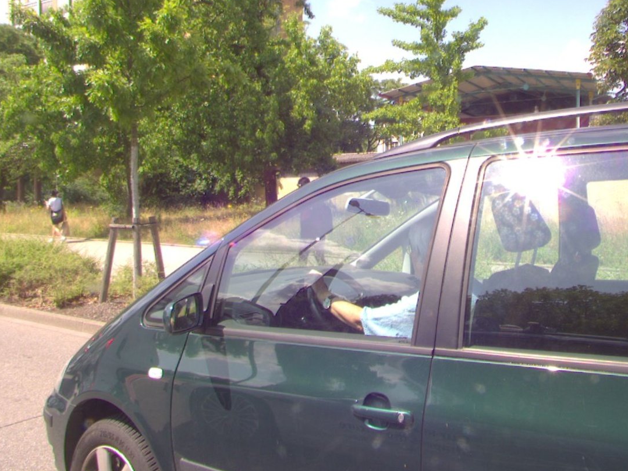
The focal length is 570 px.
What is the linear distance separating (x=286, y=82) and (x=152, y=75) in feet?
49.1

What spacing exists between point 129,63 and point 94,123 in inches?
39.2

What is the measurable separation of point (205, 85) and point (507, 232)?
7594mm

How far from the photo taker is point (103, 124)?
8080mm

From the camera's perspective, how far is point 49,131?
19.2 m

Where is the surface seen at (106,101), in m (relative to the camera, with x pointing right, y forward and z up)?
(-2.57, 7.45, 1.63)

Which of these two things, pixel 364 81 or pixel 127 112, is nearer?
pixel 127 112

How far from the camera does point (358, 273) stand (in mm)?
3612

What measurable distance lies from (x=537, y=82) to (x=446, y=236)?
46247mm

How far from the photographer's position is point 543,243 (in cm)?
158

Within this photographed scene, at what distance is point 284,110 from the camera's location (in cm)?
2064

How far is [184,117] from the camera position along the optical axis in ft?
68.7

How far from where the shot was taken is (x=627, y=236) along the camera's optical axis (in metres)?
1.33

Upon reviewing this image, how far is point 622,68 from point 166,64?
10889mm

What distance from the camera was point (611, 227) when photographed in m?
1.38

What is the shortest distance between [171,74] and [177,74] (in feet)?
2.60

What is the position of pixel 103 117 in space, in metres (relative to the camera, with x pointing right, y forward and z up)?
(-2.77, 7.96, 1.52)

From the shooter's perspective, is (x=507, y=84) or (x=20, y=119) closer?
(x=20, y=119)

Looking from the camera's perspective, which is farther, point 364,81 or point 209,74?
point 364,81

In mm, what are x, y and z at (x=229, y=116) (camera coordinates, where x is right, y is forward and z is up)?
(-2759, 19368, 3834)

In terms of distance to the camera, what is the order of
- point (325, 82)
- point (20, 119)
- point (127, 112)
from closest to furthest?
point (127, 112) < point (325, 82) < point (20, 119)

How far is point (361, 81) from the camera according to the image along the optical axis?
57.1ft

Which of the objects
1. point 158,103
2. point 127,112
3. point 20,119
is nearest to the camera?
point 127,112
